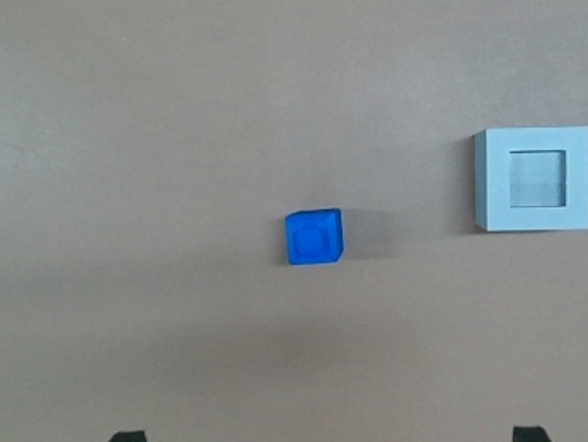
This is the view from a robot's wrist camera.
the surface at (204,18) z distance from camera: 62.9 cm.
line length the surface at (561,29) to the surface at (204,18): 35.6 cm.
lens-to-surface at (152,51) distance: 64.0 cm.
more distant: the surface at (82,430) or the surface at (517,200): The surface at (82,430).
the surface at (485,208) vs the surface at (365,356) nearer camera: The surface at (485,208).
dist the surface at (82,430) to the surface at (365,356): 31.4 cm.
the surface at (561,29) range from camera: 57.3 cm.
